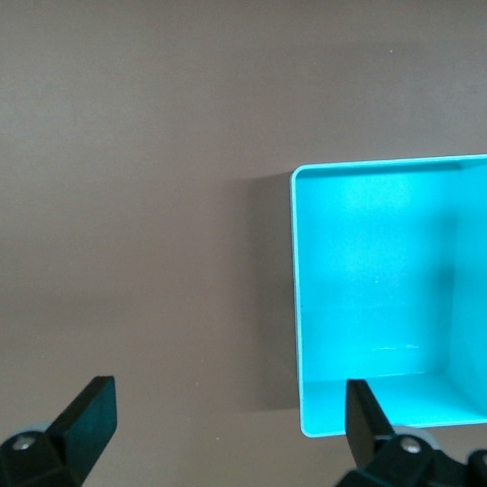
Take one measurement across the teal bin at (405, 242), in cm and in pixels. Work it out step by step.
True span ≈ 32.7 cm
Edge pixels: (405, 160), (415, 426)
Span in the image = √((415 − 405)² + (426 − 160)²) = 266 px
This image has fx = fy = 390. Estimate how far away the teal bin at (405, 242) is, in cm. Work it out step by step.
Distance from the camera = focal length × true span / span in the image = 390 × 32.7 / 266 = 47.9 cm
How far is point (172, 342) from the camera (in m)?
0.54
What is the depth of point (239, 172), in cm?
49.2
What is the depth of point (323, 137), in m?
0.49
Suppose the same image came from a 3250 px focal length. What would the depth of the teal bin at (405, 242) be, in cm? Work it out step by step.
Distance from the camera = focal length × true span / span in the image = 3250 × 32.7 / 266 = 399.5 cm
